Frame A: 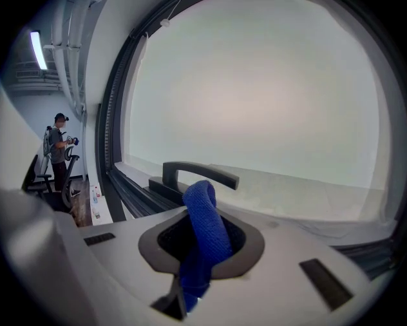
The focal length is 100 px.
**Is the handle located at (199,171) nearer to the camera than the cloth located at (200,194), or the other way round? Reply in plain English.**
For the cloth located at (200,194) versus the handle located at (199,171), closer to the camera is the cloth.

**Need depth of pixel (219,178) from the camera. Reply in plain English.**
The estimated depth of pixel (219,178) from the camera is 4.2 in.

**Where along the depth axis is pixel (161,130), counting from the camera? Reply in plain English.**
Seen from the camera, pixel (161,130) lies at a depth of 8.0 in.

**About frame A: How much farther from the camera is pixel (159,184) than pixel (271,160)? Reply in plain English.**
Depth-wise, pixel (159,184) exceeds pixel (271,160) by 2.3 in.

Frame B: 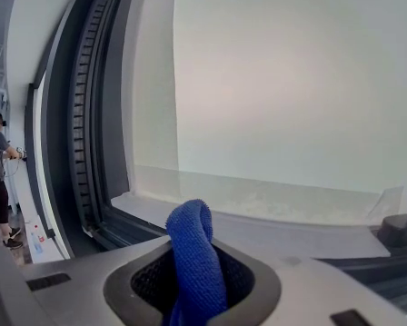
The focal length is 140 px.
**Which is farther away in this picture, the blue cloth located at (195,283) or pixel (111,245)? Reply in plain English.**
Between pixel (111,245) and the blue cloth located at (195,283), the one that lies farther from the camera is pixel (111,245).

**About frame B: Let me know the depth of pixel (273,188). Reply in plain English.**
The range from the camera to pixel (273,188) is 5.2 in.

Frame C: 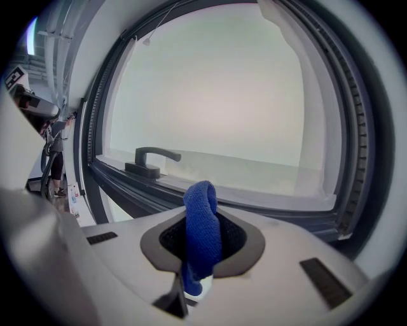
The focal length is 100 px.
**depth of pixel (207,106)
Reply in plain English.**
Pixel (207,106) sits 6.5 in from the camera.

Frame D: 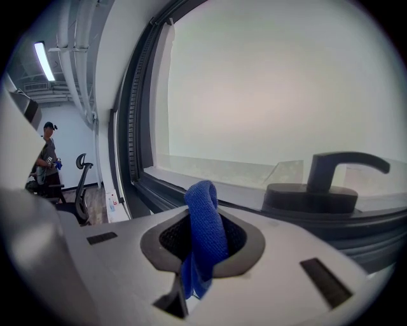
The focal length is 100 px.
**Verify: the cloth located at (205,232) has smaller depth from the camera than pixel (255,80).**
yep

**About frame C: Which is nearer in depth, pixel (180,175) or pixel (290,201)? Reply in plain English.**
For pixel (180,175) versus pixel (290,201), closer to the camera is pixel (290,201).

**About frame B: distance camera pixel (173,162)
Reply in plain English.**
Relative to the camera, pixel (173,162) sits at a depth of 6.8 in.

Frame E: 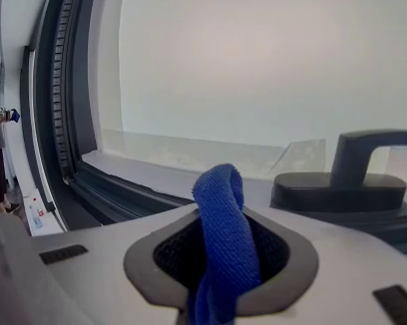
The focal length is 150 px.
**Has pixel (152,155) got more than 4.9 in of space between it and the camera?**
yep

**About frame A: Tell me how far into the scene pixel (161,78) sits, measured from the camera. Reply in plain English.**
The scene depth at pixel (161,78) is 7.6 in.

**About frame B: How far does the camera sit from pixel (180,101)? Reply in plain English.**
The picture puts pixel (180,101) at a depth of 6.2 in.

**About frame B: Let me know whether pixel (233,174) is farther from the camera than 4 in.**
yep

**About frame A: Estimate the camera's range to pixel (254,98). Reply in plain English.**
Pixel (254,98) lies at roughly 4.0 in from the camera.

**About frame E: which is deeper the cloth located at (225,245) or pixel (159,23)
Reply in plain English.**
When the cloth located at (225,245) and pixel (159,23) are compared by camera distance, the farther is pixel (159,23).

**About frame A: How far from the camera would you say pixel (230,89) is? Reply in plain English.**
From where the picture was taken, pixel (230,89) is about 4.5 in away.

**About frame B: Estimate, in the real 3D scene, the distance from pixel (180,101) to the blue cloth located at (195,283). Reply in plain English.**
The distance separating pixel (180,101) and the blue cloth located at (195,283) is roughly 6.9 in.

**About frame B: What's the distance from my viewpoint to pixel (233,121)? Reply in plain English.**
The depth of pixel (233,121) is 5.5 in.

